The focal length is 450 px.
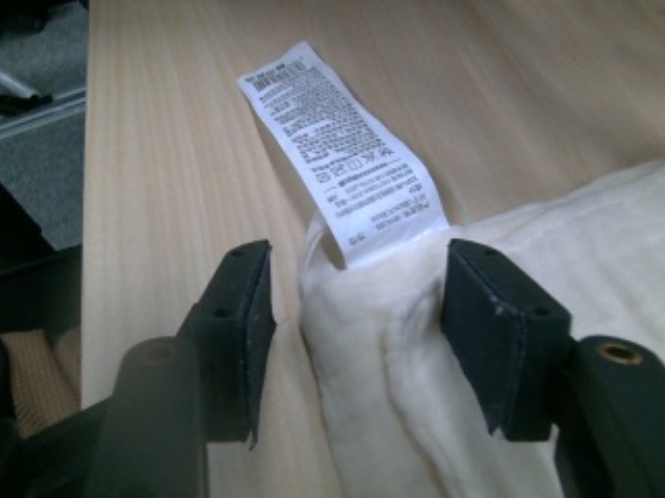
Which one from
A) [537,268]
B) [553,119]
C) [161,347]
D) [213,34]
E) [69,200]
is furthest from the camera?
[69,200]

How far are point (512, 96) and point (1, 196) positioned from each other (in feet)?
1.113

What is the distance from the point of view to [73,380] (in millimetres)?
211

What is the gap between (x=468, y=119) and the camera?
0.465 feet

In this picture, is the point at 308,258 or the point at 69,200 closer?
the point at 308,258

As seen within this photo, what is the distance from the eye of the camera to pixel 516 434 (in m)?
0.072

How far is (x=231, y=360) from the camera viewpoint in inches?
2.76

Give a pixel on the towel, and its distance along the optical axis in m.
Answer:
[628, 270], 0.113 m

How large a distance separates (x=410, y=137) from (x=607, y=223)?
0.059 metres

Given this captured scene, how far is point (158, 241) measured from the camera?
0.138 metres

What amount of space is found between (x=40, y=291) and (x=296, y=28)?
0.260 m

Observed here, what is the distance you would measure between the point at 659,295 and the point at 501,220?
4.0 cm

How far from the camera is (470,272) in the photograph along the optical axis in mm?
83

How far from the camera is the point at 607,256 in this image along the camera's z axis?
4.56 inches

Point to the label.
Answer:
(337, 146)

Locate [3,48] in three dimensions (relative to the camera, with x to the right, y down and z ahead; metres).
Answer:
(-0.981, -0.597, 1.304)

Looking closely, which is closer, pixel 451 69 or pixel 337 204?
pixel 337 204

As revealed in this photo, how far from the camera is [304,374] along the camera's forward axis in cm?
11.3

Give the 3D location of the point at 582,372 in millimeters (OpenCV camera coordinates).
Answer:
(35, 17, 64)
